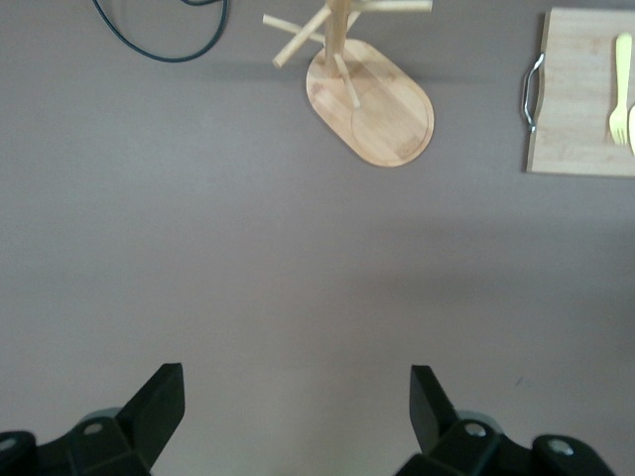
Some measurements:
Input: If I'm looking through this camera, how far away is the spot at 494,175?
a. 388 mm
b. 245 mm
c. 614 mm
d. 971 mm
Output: c
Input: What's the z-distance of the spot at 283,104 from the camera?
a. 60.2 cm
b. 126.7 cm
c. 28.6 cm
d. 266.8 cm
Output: a
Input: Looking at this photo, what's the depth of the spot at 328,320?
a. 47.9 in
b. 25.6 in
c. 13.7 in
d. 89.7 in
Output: b
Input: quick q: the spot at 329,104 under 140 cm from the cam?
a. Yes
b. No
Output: a
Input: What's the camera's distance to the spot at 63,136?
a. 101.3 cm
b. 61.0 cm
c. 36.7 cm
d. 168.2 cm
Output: b
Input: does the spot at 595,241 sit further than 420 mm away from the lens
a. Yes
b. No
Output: a
